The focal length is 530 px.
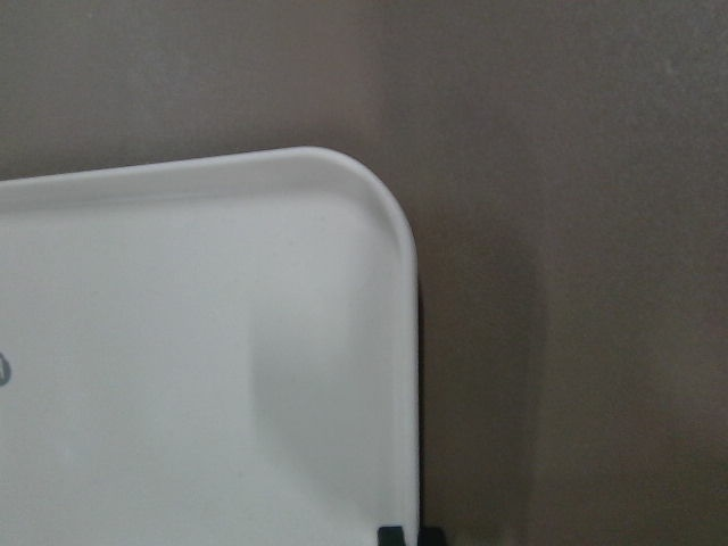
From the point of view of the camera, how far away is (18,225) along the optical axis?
24.4 cm

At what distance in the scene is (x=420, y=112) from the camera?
168mm

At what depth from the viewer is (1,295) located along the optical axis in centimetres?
24.6

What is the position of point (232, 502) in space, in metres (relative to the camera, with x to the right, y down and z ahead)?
(-0.048, 0.084, 0.191)

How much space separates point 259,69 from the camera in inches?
7.92

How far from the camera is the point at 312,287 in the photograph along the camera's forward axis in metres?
0.180

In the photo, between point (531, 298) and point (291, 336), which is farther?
point (291, 336)

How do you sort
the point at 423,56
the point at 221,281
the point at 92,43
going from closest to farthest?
the point at 423,56 → the point at 221,281 → the point at 92,43

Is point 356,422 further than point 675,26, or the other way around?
point 356,422

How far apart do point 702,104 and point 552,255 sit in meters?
0.052

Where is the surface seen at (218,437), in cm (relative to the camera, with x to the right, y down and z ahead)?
(-5.4, 6.2, 19.5)

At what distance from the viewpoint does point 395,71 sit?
17.3 centimetres

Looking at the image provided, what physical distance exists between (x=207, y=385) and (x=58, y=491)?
0.095 m

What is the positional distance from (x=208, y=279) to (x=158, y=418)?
0.196ft

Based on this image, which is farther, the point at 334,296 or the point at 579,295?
the point at 334,296

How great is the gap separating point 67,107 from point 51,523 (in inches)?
7.64

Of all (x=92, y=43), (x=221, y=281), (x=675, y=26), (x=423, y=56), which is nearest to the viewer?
(x=675, y=26)

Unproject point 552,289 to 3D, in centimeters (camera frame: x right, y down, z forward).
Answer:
(5.2, 0.5, 14.7)

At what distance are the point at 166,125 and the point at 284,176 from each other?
0.076m

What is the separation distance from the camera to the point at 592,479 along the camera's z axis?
0.458 ft

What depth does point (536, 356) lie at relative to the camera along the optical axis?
14.8 cm

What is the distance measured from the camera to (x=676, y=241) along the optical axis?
133 mm

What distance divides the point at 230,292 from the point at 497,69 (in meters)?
0.119
